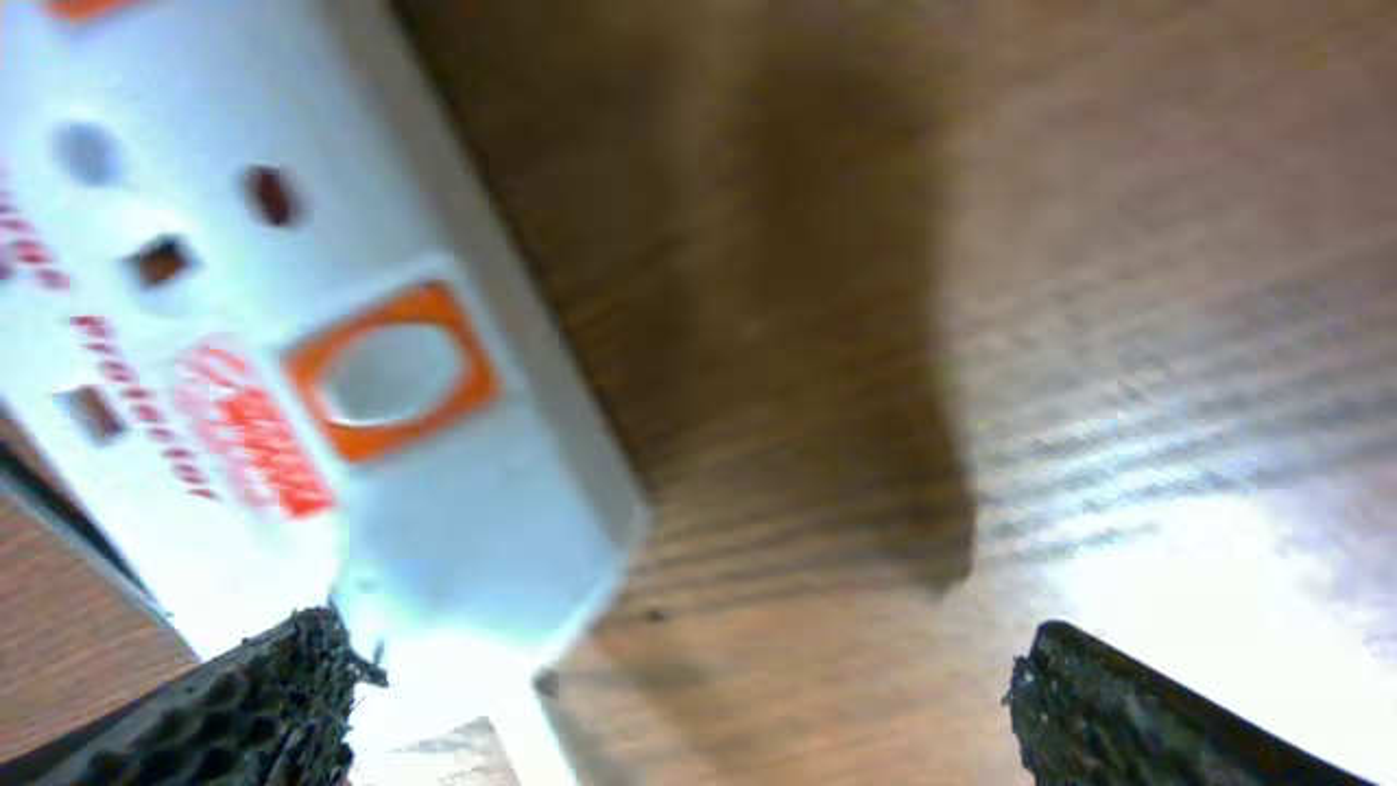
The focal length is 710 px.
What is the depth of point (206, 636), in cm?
9.8
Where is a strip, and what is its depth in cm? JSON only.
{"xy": [282, 328], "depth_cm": 8.0}
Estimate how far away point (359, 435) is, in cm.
8.4
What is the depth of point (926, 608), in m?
0.110
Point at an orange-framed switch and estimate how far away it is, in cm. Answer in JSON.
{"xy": [380, 376], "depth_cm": 8.2}
